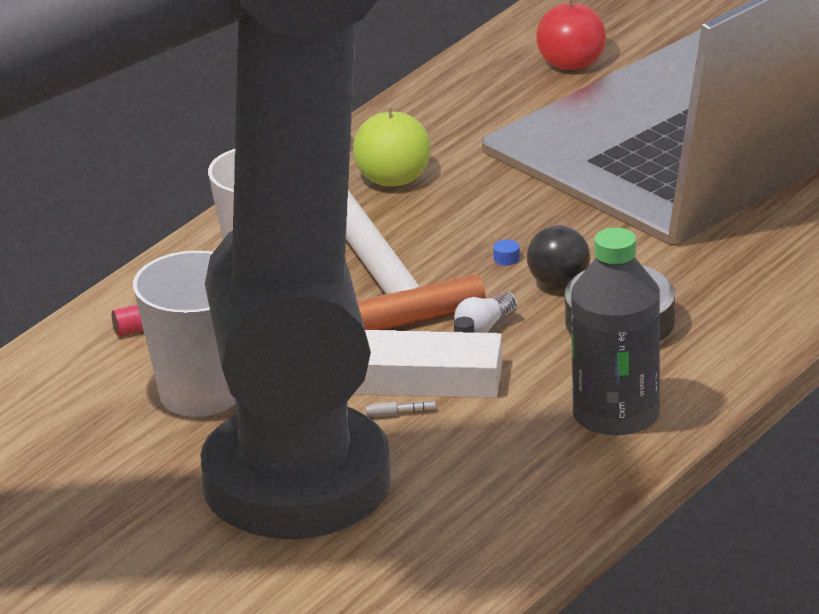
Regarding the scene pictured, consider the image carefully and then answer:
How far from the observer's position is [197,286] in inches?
110.92

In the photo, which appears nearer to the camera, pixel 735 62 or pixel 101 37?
pixel 101 37

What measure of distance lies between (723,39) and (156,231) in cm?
154.9

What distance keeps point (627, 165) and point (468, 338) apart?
31.4 centimetres

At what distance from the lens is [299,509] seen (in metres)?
2.643

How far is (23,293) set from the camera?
421.1cm

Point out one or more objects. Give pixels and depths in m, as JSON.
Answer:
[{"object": "cup", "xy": [182, 334], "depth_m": 2.749}, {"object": "cap", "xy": [506, 252], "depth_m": 2.963}]

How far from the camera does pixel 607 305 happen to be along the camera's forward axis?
2704 mm

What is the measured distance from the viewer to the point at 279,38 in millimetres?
2480

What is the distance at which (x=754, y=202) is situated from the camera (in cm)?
303.4

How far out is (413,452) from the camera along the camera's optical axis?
9.020 feet

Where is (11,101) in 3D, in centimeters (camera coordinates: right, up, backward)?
(-26.5, 13.7, -247.7)

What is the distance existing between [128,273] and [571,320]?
37.1cm

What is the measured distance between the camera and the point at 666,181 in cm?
304.7

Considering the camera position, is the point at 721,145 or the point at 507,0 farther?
the point at 507,0

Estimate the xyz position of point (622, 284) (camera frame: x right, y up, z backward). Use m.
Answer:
(0.155, 0.016, -2.704)

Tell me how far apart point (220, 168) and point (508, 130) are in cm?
29.8
